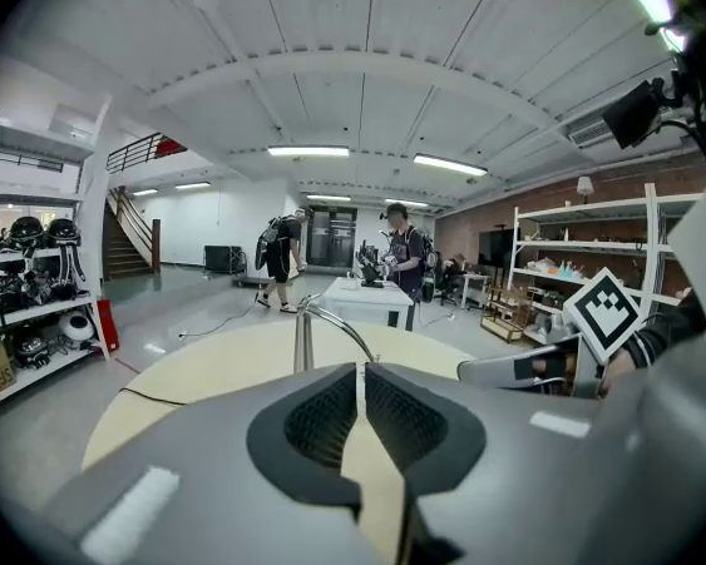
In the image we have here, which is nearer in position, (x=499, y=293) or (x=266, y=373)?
(x=266, y=373)

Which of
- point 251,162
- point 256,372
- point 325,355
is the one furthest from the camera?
point 251,162

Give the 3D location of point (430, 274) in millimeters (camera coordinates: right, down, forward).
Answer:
(871, -80, 2017)

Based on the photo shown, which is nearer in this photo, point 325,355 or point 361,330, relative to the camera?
point 325,355

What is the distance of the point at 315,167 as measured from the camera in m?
3.894

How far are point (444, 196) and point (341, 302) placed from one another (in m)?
5.139

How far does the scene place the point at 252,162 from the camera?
3387mm

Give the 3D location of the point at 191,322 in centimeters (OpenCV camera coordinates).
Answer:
(-226.2, 58.5, 218.8)

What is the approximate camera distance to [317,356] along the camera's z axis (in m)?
0.574

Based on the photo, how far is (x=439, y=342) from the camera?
700 mm

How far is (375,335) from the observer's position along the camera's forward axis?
765 millimetres

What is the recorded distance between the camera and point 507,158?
89.41 inches

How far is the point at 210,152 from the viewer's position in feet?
8.509

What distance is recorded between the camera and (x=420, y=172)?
11.796ft

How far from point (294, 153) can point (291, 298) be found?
2693 millimetres

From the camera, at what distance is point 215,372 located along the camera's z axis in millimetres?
413

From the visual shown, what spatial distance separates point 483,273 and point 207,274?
20.966 ft

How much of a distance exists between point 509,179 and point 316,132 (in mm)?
4002

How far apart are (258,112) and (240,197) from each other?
273.5 centimetres

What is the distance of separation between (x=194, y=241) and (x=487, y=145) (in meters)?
6.767

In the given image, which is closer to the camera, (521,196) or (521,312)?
(521,312)

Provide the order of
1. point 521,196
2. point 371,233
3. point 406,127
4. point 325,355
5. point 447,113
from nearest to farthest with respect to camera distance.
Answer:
point 325,355 → point 447,113 → point 406,127 → point 521,196 → point 371,233

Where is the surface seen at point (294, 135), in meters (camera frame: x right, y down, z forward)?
(-1.016, -2.451, 2.604)
